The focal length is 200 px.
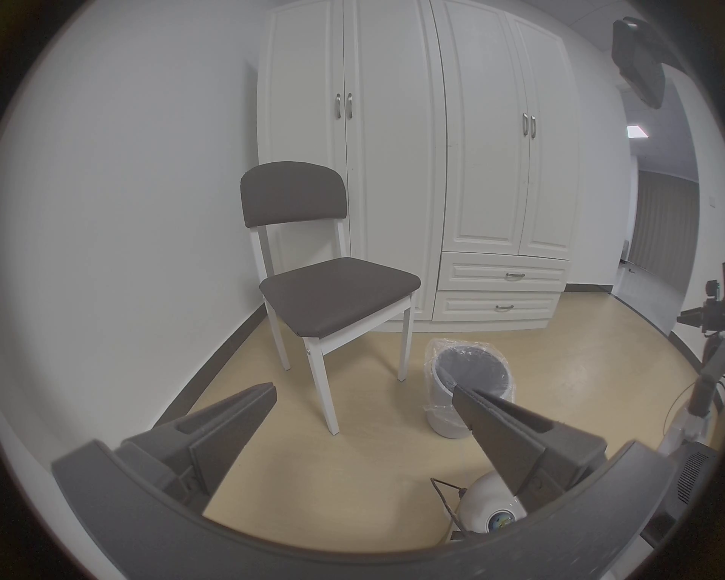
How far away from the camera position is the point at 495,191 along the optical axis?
0.674 metres

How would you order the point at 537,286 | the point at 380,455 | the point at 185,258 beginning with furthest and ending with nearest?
the point at 537,286 > the point at 185,258 > the point at 380,455

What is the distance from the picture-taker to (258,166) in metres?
0.501

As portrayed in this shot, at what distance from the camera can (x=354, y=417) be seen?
0.594 meters

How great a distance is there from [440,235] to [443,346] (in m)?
0.473

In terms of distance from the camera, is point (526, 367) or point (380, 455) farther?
point (526, 367)

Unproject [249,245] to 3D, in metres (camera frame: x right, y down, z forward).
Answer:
(-0.657, -0.264, 1.027)

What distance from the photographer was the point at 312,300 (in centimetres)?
44.5

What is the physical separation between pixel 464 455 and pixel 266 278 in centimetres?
83.5

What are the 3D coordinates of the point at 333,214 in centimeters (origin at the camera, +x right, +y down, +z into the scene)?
(-10.9, -28.9, 70.9)

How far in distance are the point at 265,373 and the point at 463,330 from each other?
3.326 ft

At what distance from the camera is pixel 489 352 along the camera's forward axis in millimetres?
520

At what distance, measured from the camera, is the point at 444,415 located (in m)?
0.439

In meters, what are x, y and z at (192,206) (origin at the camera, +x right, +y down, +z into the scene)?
(-0.699, -0.347, 0.606)

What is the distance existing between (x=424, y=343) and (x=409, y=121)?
0.995m

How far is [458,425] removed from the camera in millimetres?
440

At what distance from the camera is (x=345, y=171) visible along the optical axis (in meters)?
0.711

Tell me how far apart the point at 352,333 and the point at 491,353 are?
1.425ft

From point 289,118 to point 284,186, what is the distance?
0.392m

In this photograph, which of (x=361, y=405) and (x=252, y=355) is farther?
(x=252, y=355)

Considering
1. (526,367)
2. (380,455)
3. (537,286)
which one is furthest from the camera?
(537,286)

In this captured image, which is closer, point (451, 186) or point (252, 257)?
point (451, 186)

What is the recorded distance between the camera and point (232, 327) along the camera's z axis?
2.902 feet
